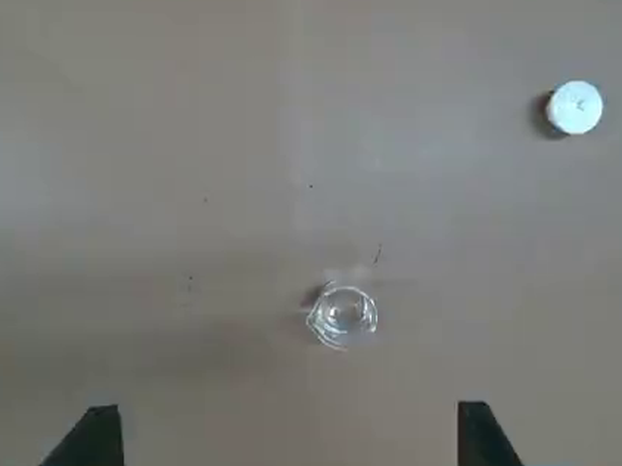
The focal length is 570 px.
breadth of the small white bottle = 2.3 in
